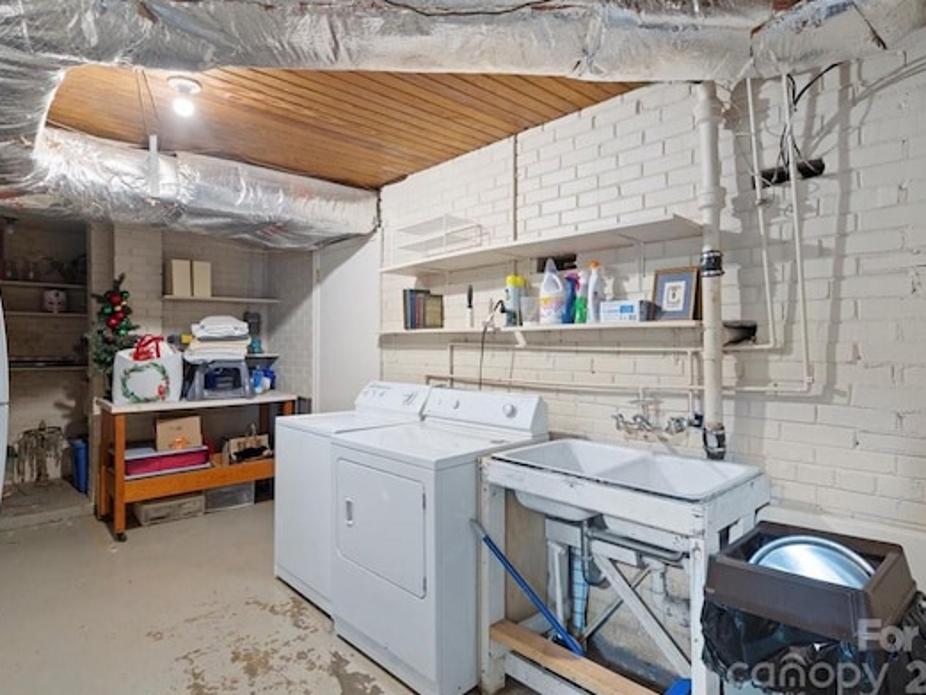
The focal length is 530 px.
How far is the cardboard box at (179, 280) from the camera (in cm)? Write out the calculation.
Endpoints: (177, 258), (177, 297)
Physical span ≈ 33.0 cm
Span in the image = 297 - 258 = 39 px
Depth = focal length · physical span / span in the image = 530 · 33.0 / 39 = 448.5 cm
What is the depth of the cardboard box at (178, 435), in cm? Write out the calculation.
Endpoints: (155, 434), (202, 434)
Physical span ≈ 36.1 cm
Span in the image = 202 - 155 = 47 px
Depth = focal length · physical span / span in the image = 530 · 36.1 / 47 = 407.1 cm
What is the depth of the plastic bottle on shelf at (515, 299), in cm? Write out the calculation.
Endpoints: (515, 273), (512, 326)
Physical span ≈ 27.6 cm
Span in the image = √((515 - 512)² + (326 - 273)²) = 53 px
Depth = focal length · physical span / span in the image = 530 · 27.6 / 53 = 276.0 cm
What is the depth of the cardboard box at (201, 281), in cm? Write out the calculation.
Endpoints: (202, 260), (201, 298)
Physical span ≈ 32.9 cm
Span in the image = √((202 - 201)² + (298 - 260)²) = 38 px
Depth = focal length · physical span / span in the image = 530 · 32.9 / 38 = 458.9 cm
